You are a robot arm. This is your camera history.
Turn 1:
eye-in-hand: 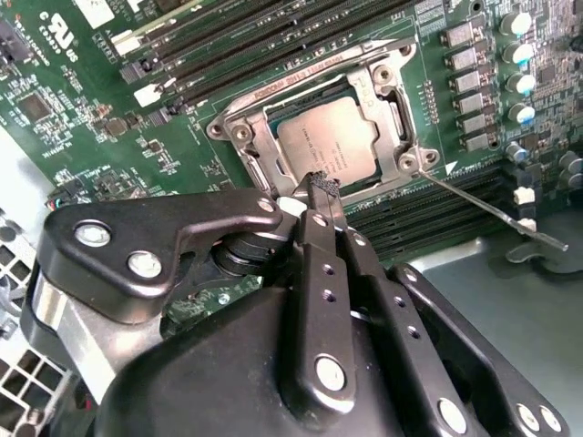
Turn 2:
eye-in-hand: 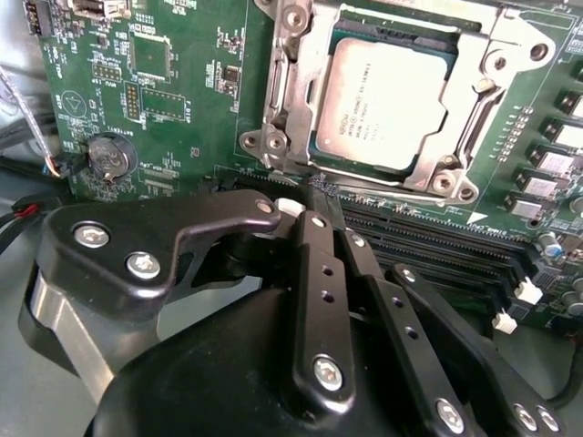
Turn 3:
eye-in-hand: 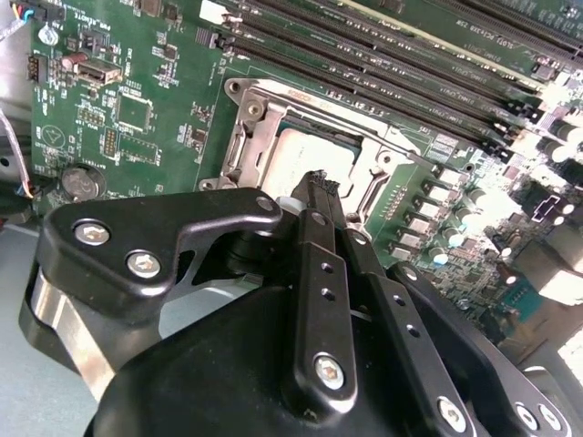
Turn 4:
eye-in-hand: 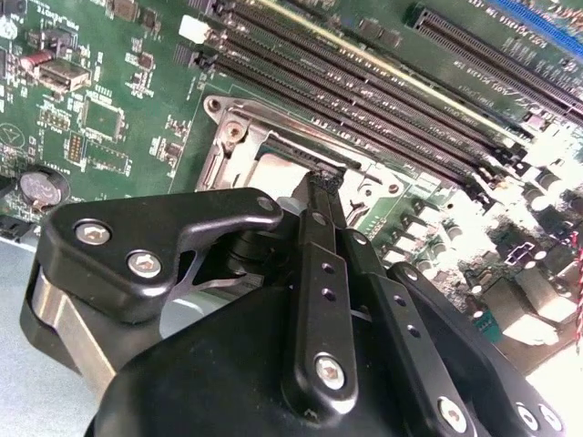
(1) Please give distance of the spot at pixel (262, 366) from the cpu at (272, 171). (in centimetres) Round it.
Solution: 11 cm
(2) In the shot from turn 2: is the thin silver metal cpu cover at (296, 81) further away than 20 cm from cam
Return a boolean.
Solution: false
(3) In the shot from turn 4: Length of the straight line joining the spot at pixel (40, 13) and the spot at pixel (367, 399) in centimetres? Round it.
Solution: 18 cm
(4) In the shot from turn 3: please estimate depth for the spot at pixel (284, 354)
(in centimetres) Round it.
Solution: 7 cm
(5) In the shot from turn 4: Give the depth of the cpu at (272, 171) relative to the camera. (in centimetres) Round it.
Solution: 17 cm
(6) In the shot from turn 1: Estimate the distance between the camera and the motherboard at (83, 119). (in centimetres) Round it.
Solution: 17 cm
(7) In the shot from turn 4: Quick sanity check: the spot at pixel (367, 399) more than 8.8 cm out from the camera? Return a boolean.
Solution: false
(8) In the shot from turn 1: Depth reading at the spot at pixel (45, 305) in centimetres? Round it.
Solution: 7 cm
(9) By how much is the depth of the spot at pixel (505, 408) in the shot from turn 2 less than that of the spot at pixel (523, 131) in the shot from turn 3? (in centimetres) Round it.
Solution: 8 cm
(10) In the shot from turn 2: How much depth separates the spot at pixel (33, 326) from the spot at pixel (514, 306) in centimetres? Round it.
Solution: 8 cm
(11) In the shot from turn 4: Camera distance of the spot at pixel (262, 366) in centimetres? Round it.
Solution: 7 cm
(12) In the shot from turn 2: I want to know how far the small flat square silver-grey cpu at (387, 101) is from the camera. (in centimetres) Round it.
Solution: 13 cm
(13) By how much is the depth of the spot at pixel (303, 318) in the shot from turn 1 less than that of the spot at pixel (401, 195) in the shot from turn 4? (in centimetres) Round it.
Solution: 11 cm
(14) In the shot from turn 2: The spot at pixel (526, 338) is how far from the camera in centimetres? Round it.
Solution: 18 cm
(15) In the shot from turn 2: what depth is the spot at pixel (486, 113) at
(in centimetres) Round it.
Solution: 13 cm
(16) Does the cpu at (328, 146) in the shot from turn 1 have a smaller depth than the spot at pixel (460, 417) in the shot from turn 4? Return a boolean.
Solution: false
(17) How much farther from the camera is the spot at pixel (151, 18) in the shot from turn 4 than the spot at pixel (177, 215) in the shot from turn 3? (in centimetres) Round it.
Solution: 5 cm
